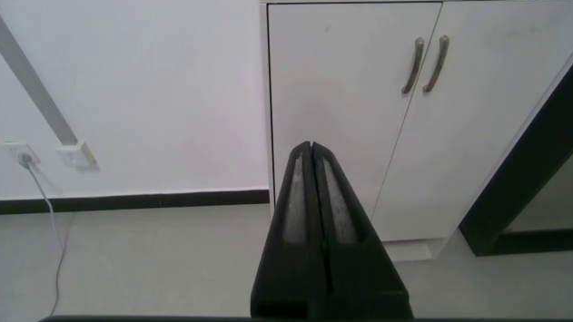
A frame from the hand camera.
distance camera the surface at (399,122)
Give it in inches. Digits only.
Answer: 18.9
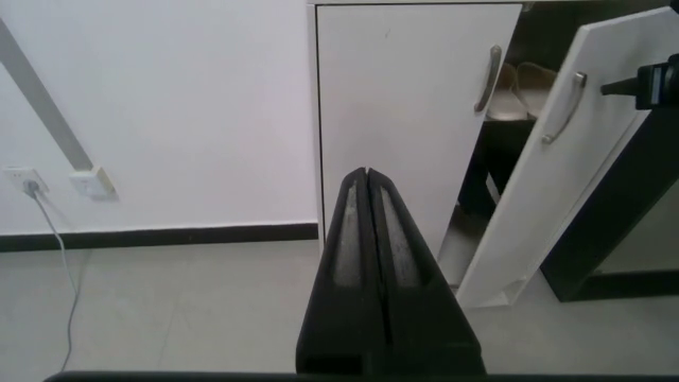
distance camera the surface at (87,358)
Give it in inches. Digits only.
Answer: 29.6
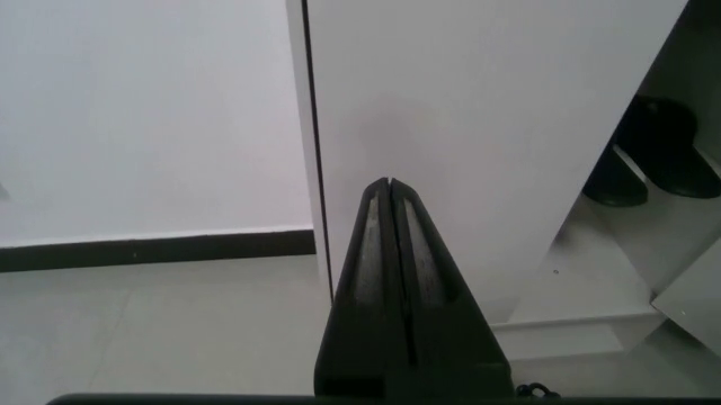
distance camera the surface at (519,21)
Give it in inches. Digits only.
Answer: 7.7
